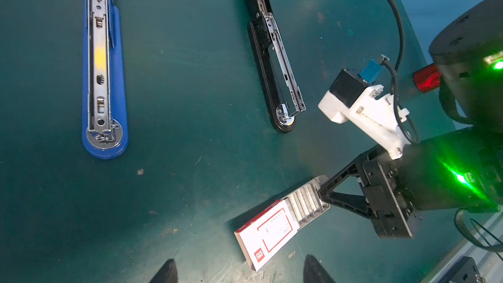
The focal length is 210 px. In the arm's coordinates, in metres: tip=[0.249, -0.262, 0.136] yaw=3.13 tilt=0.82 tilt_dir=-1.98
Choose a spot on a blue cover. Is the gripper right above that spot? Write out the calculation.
Blue cover: at (117, 76)
Spot straight below the gripper: (187, 232)
Offset right in the picture ≈ -0.077 m
Offset up in the picture ≈ 0.133 m
Picture right, in the arm's axes = (cos(yaw), sin(yaw)) = (cos(3.13), sin(3.13)) = (-1.000, 0.012)
Picture up, in the arm's axes = (-sin(yaw), cos(yaw)) = (-0.012, -1.000)
Move = offset right · picture right + offset up · picture up = -0.077 · (-1.000, 0.012) + 0.133 · (-0.012, -1.000) = (0.075, -0.134) m
New position = tip + move = (0.249, -0.262) + (0.075, -0.134) = (0.324, -0.396) m
Distance to move = √(0.075² + (-0.134)²) = 0.154 m
Lined up (within 0.02 m)? 0.154 ≥ 0.02, so no
